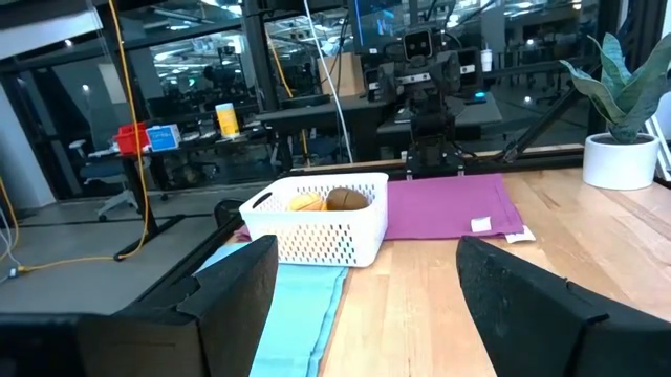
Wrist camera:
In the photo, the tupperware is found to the left of the gripper.
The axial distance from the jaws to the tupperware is 0.29 m.
